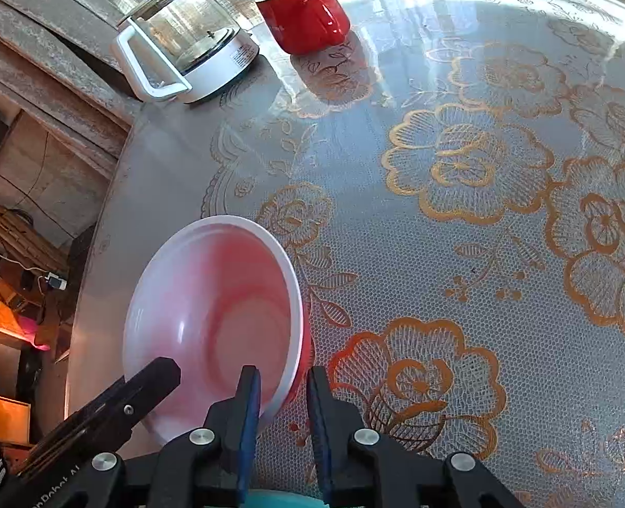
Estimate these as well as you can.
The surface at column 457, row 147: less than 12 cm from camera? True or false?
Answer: False.
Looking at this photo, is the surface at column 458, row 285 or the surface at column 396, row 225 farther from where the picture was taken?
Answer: The surface at column 396, row 225.
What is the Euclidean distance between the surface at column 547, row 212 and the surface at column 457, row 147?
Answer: 7.2 cm.
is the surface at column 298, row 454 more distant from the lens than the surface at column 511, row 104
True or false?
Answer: False.
